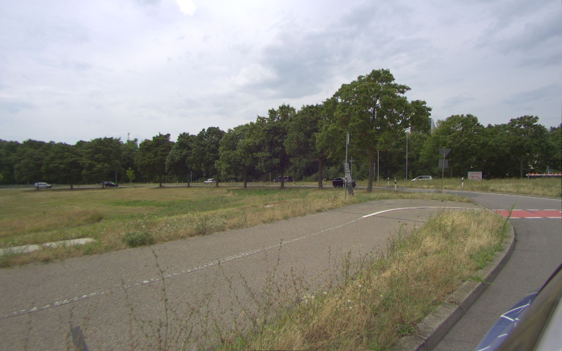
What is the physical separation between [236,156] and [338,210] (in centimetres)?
4286

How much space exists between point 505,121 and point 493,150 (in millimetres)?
14811

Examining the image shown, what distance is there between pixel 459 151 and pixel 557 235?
2267 inches

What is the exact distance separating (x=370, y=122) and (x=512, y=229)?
772 inches

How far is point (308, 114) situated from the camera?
36.0 meters

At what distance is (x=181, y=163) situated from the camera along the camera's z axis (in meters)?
72.7

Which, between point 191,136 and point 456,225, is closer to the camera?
point 456,225

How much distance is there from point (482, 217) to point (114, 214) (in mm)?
41555

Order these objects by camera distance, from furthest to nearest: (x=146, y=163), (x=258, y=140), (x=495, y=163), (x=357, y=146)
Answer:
1. (x=146, y=163)
2. (x=495, y=163)
3. (x=258, y=140)
4. (x=357, y=146)

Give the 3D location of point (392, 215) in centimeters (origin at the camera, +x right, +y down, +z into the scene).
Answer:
(378, 138, 957)

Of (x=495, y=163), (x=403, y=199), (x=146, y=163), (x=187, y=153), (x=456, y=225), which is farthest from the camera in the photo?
(x=146, y=163)

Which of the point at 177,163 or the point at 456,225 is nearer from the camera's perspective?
the point at 456,225

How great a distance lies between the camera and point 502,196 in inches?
827

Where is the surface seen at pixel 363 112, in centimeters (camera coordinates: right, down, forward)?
(685, -457, 2299)

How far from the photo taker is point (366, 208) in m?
11.2

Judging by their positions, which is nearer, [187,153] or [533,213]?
[533,213]

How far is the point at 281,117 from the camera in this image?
46.4 m

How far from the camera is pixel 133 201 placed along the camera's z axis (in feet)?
173

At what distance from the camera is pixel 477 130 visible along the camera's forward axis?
172 ft

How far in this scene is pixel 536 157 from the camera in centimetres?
5468

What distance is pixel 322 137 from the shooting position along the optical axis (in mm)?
25807

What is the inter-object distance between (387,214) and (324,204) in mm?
2209

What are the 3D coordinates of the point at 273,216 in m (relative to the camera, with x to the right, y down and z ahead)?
(-0.10, 1.18, 8.16)
